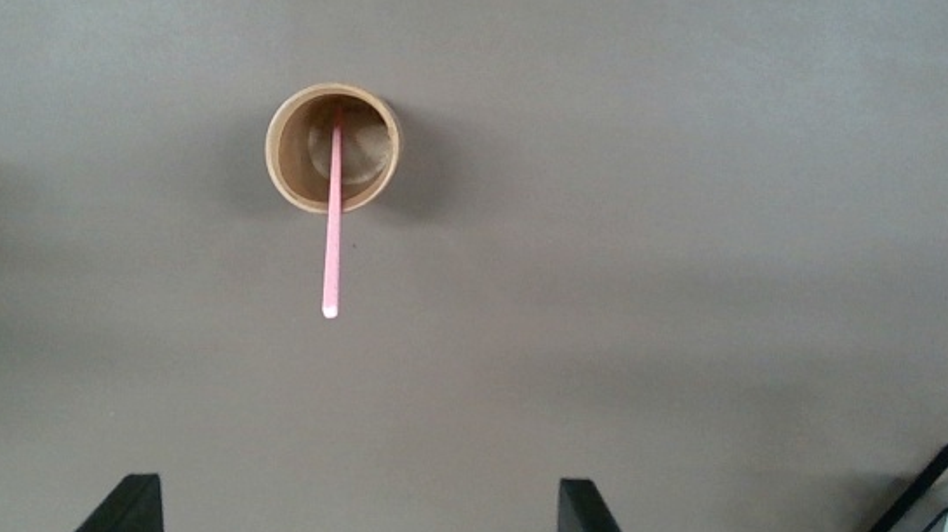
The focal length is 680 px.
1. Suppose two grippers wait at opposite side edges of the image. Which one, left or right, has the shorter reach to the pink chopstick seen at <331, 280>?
Left
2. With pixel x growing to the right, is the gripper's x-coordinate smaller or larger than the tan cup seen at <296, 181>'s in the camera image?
Larger
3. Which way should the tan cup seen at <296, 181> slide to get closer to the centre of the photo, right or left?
Right
